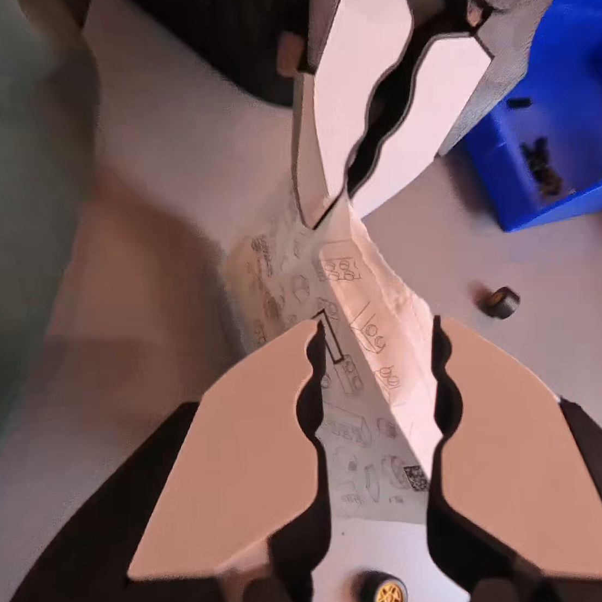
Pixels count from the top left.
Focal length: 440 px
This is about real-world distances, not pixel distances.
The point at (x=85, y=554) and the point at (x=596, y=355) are 16.2in apart.
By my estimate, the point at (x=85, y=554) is 2.6in from the camera.
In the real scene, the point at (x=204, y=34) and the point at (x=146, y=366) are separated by 8.7in, point to point.
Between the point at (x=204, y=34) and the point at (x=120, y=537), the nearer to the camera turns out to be the point at (x=120, y=537).
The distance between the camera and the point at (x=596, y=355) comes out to 13.9in.
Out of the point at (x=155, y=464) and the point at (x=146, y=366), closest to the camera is the point at (x=155, y=464).
